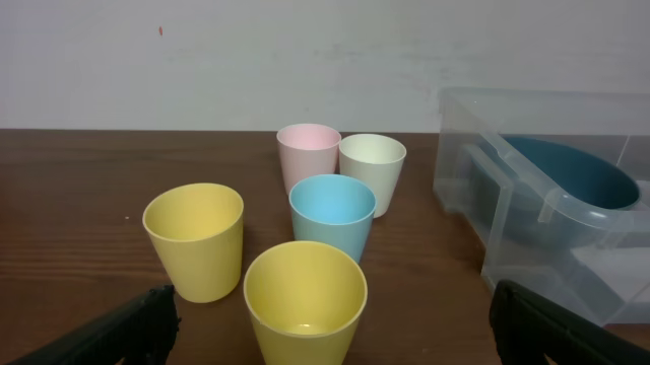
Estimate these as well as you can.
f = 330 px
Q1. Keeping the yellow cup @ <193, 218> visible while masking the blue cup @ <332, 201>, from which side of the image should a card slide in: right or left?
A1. right

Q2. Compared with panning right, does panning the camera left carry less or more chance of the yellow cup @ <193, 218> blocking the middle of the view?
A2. more

